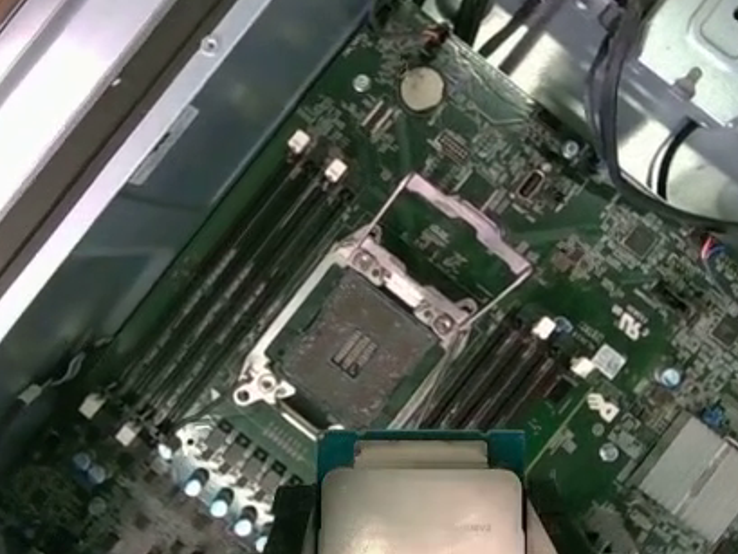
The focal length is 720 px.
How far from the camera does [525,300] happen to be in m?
0.330

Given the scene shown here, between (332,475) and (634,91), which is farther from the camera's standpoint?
(634,91)

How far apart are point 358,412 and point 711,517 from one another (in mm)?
165

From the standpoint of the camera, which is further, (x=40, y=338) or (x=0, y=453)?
(x=0, y=453)

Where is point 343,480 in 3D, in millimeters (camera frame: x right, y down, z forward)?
(-5, 42, 152)

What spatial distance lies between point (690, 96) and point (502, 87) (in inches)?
3.88

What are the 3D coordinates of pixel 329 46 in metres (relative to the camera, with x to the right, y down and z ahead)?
(-0.017, -0.101, 0.308)

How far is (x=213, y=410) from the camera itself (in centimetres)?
33.1

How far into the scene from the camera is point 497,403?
32.6cm

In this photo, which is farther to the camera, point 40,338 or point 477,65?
point 477,65

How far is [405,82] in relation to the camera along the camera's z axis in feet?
1.050

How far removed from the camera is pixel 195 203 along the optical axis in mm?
297

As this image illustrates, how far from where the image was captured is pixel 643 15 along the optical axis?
25.7cm

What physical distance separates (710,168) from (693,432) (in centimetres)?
12.5

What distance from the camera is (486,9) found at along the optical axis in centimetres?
34.1

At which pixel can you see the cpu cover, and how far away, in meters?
(470, 222), 0.326 meters

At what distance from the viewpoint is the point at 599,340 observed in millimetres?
331

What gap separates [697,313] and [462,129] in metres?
0.138
